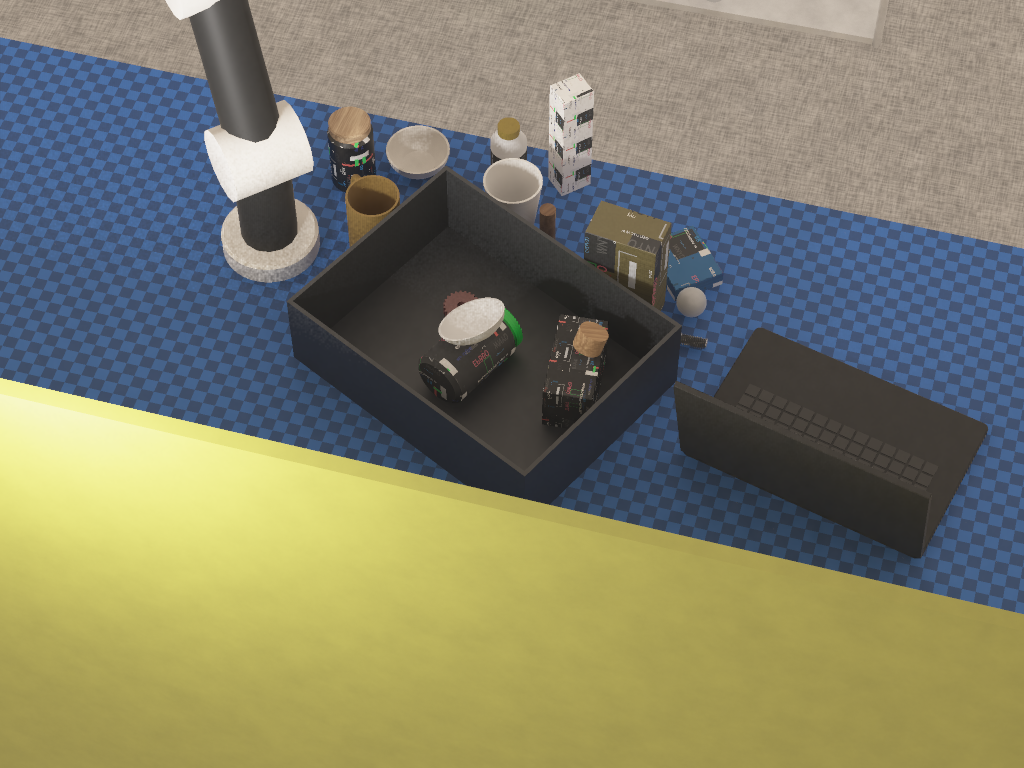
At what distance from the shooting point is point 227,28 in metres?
2.843

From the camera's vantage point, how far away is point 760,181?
4.350 metres

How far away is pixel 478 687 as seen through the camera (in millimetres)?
2835

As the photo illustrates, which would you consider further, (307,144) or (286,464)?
(307,144)

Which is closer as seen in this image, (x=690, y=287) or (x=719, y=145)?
(x=690, y=287)

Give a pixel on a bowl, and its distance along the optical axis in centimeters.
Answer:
(472, 321), 296.4 centimeters

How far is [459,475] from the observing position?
2.911m

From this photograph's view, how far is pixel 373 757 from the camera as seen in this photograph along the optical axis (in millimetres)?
3079

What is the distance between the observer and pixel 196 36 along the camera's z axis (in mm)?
2867

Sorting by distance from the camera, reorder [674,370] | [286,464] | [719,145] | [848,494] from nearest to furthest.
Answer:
[286,464] < [848,494] < [674,370] < [719,145]

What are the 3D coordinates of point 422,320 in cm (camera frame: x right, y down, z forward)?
(-11.8, -8.4, 306.3)

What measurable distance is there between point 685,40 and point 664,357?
1.761 meters

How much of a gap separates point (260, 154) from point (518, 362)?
428 millimetres

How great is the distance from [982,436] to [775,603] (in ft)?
1.895

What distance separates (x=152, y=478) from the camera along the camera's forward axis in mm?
2637

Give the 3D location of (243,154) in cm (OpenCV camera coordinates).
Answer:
(-33.8, -28.9, 292.4)

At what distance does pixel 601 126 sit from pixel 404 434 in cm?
161.3

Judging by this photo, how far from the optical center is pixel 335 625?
2.805 meters

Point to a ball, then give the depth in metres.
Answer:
[691,302], 3.039 metres
